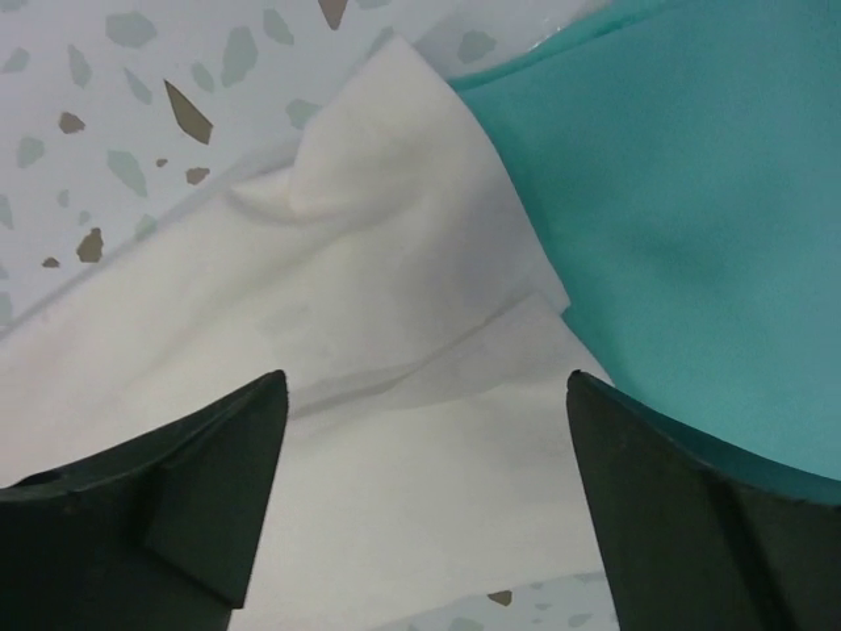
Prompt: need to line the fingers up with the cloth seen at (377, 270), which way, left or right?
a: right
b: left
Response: b: left

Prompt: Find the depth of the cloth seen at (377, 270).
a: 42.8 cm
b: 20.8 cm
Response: b: 20.8 cm

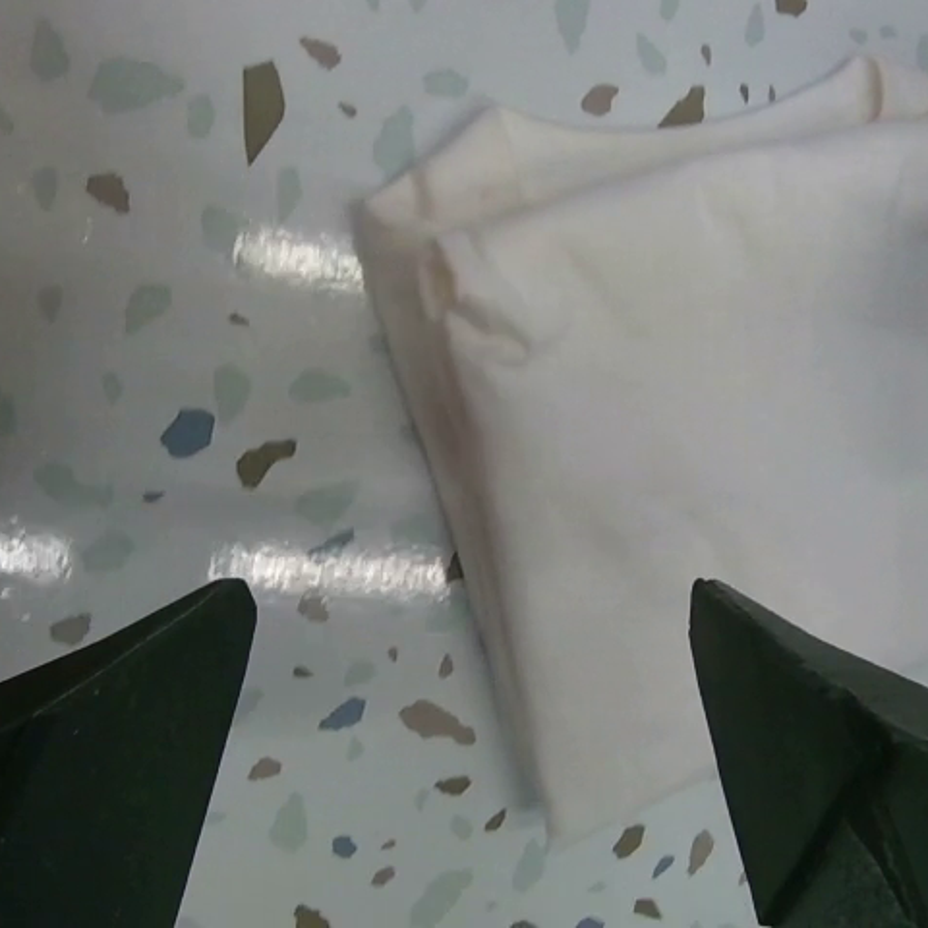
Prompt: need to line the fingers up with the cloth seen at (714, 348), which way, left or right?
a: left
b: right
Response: b: right

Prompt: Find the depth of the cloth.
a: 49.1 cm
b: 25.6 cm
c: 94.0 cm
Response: b: 25.6 cm

